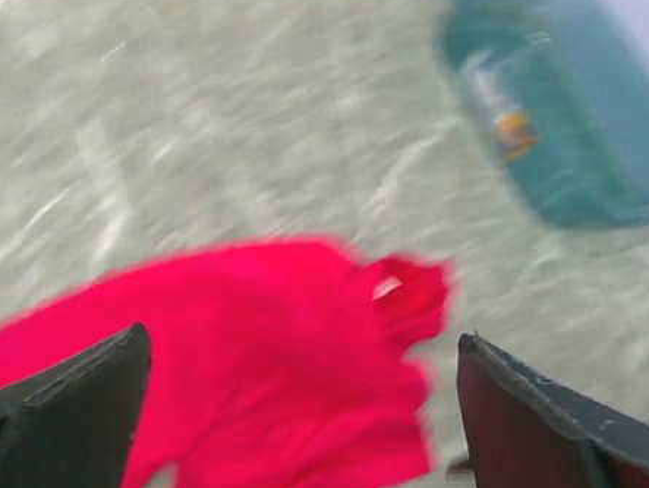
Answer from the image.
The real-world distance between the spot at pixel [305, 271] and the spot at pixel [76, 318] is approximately 17 cm.
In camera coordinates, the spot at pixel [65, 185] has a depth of 47 cm.
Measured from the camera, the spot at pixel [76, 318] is 41 cm away.
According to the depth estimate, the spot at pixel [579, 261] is 66 cm from the camera.
